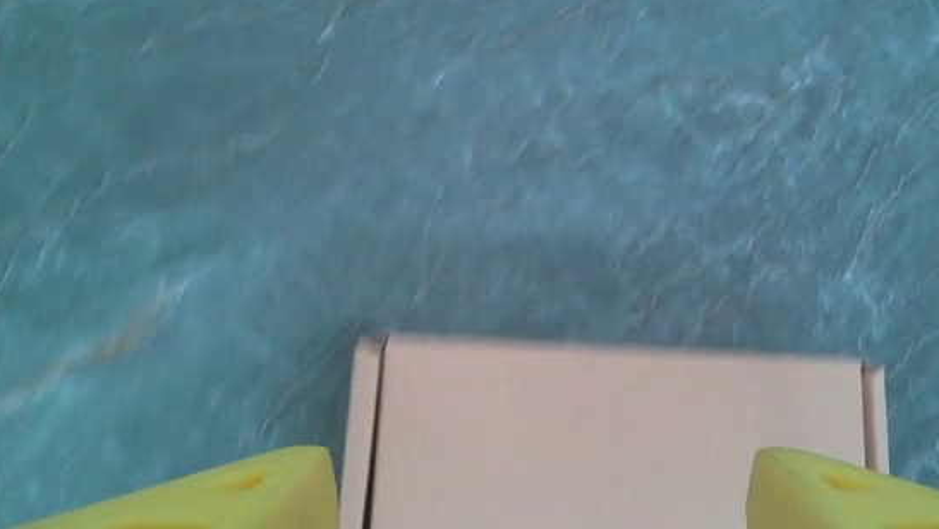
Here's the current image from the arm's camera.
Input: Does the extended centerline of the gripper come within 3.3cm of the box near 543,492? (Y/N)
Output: N
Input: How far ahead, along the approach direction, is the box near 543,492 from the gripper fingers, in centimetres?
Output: Around 5.5cm forward.
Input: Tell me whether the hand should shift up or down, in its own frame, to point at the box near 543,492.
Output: Shift down.
